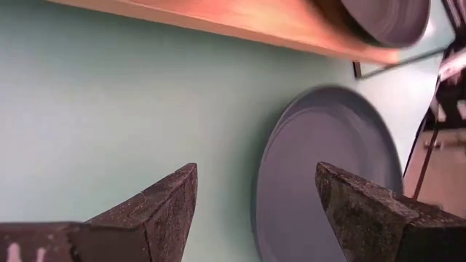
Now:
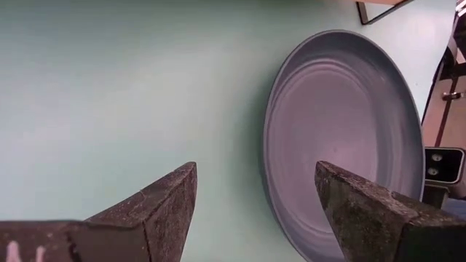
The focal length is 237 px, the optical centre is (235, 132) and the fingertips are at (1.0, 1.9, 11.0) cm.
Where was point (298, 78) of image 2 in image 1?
[297, 121]
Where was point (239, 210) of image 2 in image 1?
[227, 247]
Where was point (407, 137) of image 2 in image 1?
[389, 183]
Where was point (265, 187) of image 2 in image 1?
[253, 222]
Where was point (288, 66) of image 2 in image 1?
[291, 109]
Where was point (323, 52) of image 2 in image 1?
[321, 101]
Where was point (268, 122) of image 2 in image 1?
[266, 152]
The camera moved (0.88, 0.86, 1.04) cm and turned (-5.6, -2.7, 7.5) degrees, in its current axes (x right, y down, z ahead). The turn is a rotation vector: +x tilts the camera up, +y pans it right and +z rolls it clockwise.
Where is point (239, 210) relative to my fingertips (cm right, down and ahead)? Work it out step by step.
In image 1: (227, 247)
Lens distortion: small
Corrected for the turn = (227, 247) rotated by (5.6, 2.7, -7.5) degrees = (251, 219)
Shift in x = 251 - 239 = 12 px
Pixels from centre = 251 - 235 = 16 px
Depth = (focal length · move right - pixels from centre · move ahead) / shift = (237 · 0.88 - 16 · 1.04) / 12 = (208.56 - 16.64) / 12 = 191.92 / 12 = 16.0 cm
Right of the camera = (x - centre x) · depth / focal length = (239 - 235) · 16.0 / 237 = 0.3 cm
Down from the camera = (y - centre y) · depth / focal length = (210 - 132) · 16.0 / 237 = 5.3 cm
Offset = (right, down, depth) - fingertips = (0.3, 5.3, 16.0) - (1.0, 1.9, 11.0) = (-0.7, 3.4, 5.0) cm
Would the fingertips close on that exact spot? no
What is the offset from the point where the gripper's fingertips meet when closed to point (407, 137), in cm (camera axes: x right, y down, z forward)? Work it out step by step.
In image 1: (389, 183)
Lens distortion: small
Corrected for the turn = (389, 183) rotated by (5.6, 2.7, -7.5) degrees = (407, 139)
Shift in y = 139 - 137 = 2 px, too small to triangulate
Depth by eye ≈ 23.0 cm
Right of the camera ≈ 17.0 cm
Down from the camera ≈ 0.4 cm
Offset = (right, down, depth) - fingertips = (17.0, 0.4, 23.0) - (1.0, 1.9, 11.0) = (16.0, -1.5, 12.0) cm
Would the fingertips close on that exact spot? no
